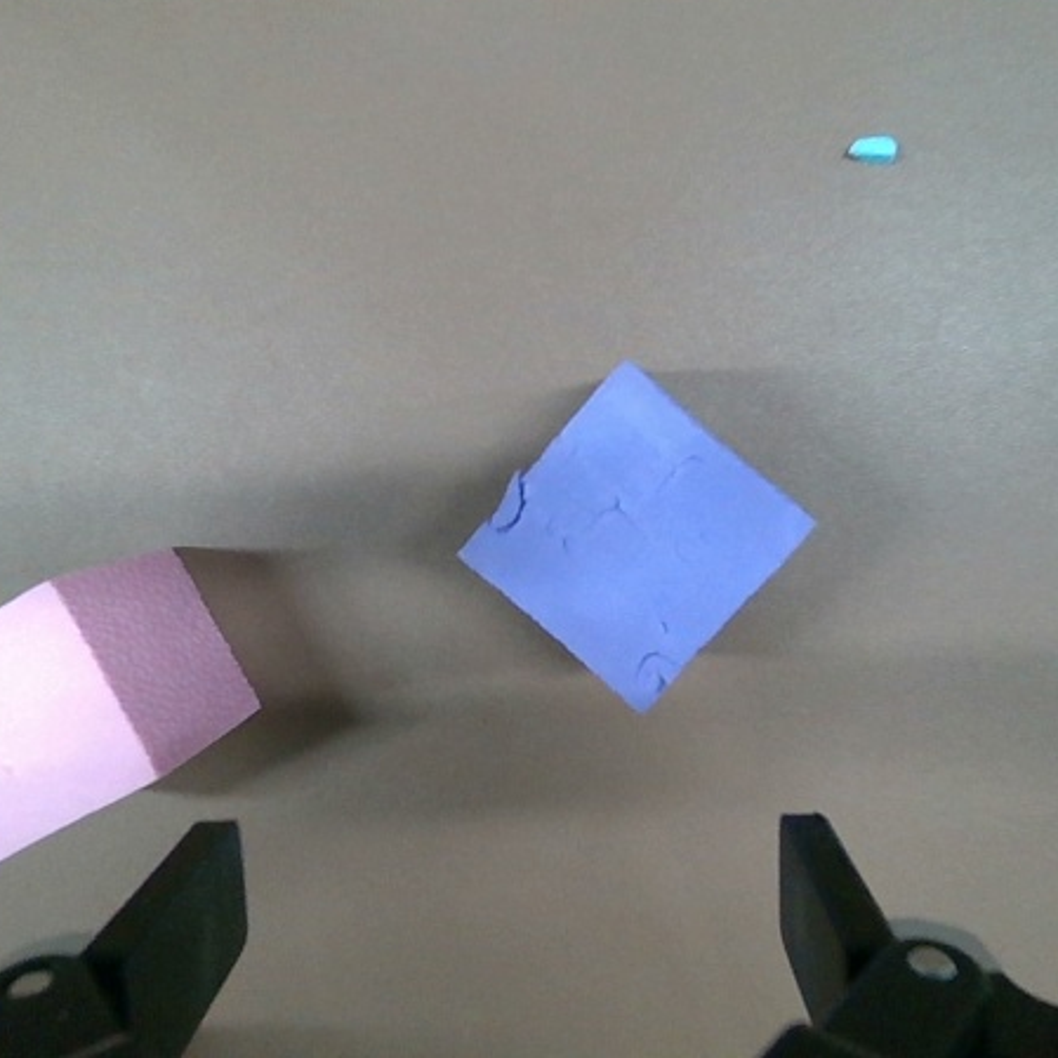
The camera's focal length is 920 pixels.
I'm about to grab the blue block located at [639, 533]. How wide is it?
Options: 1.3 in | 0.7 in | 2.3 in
2.3 in
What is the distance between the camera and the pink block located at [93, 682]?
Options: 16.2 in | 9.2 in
9.2 in
